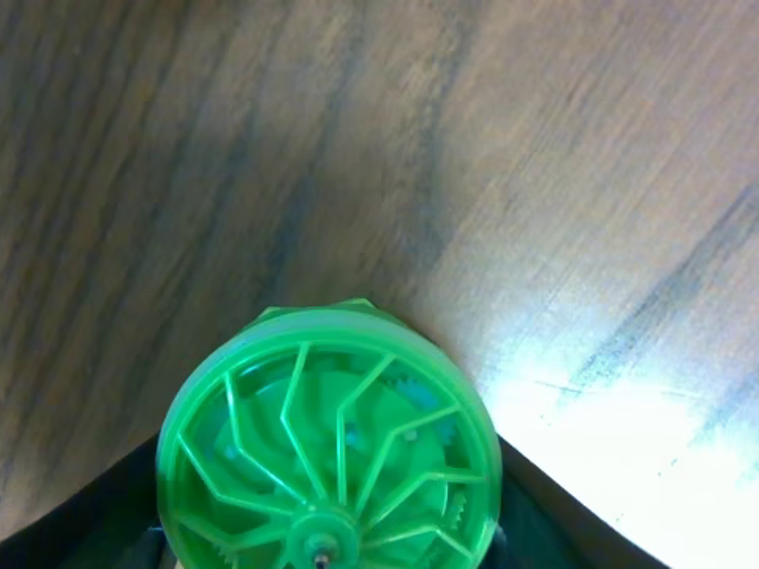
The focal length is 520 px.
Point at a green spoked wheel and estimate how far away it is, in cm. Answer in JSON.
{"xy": [328, 465], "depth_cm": 7.1}
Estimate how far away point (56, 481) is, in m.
0.10
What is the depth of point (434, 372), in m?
0.07
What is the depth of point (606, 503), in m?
0.10
